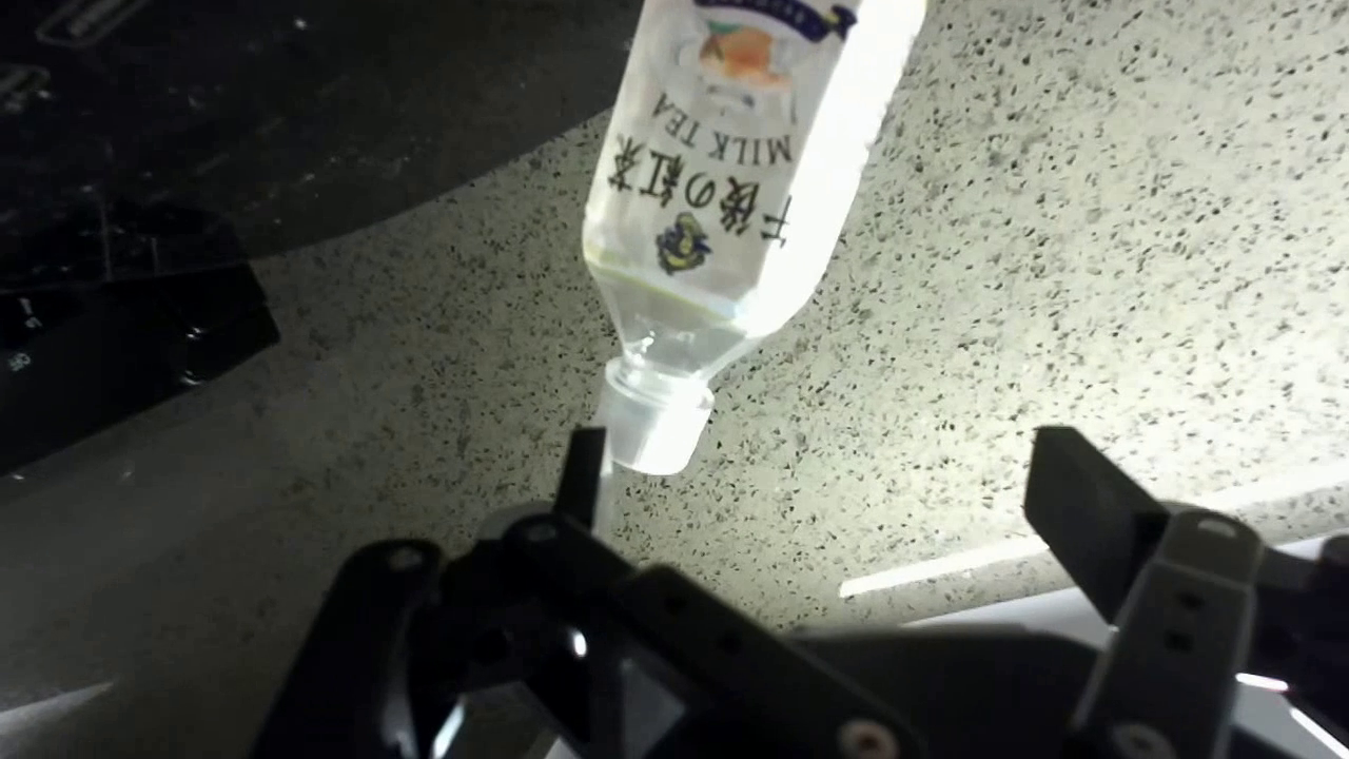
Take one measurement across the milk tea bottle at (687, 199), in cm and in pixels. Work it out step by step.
True size ≈ 6.0 cm
Endpoints: (596, 164), (831, 256)
Size in the image = √((831 − 596)² + (256 − 164)²) = 252 px
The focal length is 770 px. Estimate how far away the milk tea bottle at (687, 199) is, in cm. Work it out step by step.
Depth = focal length × true size / size in the image = 770 × 6.0 / 252 = 18.3 cm
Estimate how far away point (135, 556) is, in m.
0.523
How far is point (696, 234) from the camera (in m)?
0.178
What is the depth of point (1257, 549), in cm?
11.1
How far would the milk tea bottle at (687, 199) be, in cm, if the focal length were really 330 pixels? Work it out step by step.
Depth = focal length × true size / size in the image = 330 × 6.0 / 252 = 7.9 cm
